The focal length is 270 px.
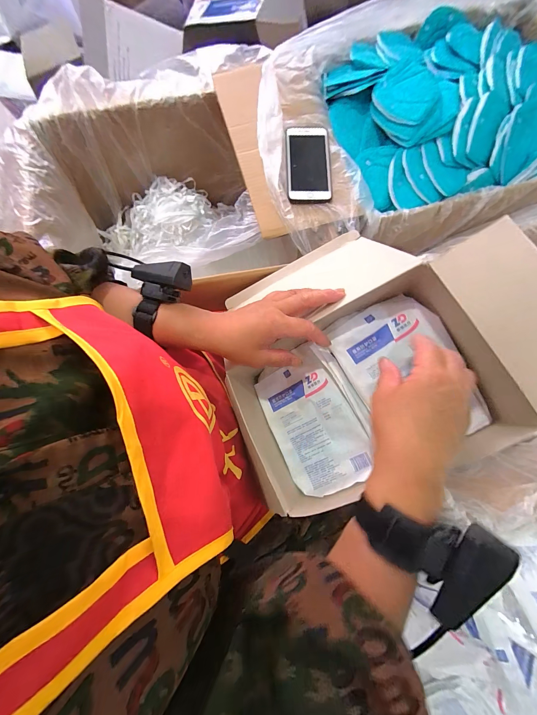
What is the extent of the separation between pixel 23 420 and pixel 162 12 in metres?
1.157

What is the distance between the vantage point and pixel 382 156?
0.564 meters

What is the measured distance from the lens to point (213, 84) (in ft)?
1.902

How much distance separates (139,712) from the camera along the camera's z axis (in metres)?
0.124

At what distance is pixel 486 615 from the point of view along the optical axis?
14.39 inches

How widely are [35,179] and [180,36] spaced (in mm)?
557

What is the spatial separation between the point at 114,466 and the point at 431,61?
0.911 m

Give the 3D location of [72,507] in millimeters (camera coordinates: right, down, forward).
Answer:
(-111, 85, 140)

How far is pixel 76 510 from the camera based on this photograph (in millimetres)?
141

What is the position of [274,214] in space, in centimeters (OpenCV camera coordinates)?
(0.6, -25.6, 50.4)

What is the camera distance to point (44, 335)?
0.549 feet

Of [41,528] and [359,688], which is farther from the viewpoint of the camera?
[359,688]

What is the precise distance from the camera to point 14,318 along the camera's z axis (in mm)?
160

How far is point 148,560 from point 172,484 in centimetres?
4.5

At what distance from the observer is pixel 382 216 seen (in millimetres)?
532

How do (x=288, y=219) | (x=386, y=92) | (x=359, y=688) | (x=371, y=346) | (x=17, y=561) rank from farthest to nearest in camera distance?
1. (x=386, y=92)
2. (x=288, y=219)
3. (x=371, y=346)
4. (x=359, y=688)
5. (x=17, y=561)

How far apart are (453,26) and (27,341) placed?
998mm

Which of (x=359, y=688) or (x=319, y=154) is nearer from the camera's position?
(x=359, y=688)

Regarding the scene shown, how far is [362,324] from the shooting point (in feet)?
1.192

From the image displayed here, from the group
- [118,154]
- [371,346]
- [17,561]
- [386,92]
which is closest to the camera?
[17,561]

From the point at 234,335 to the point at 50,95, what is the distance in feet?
2.391

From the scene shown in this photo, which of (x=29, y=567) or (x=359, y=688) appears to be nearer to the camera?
(x=29, y=567)

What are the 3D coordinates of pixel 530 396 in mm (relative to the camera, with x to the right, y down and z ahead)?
(238, 38, 260)
